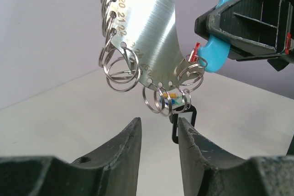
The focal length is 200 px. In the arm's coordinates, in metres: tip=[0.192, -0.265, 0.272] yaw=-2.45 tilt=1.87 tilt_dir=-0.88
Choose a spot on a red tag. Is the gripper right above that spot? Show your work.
Red tag: pixel (195, 52)
Where the gripper would land: (159, 122)
Gap right in the image ≈ 0.028 m
Gap up in the image ≈ 0.035 m
Image right, in the arm's axes = (cos(yaw), sin(yaw)) = (cos(-2.45), sin(-2.45)) = (-0.770, -0.638)
Image up, in the arm's axes = (-sin(yaw), cos(yaw)) = (0.638, -0.770)
Move = gap right × image right + gap up × image up = 0.028 × (-0.770, -0.638) + 0.035 × (0.638, -0.770) = (0.001, -0.045) m
Target = tip + move = (0.192, -0.265) + (0.001, -0.045) = (0.193, -0.310) m
Length of the move = √(0.001² + (-0.045)²) = 0.045 m
Lined up (within 0.02 m)? 0.045 ≥ 0.02, so no
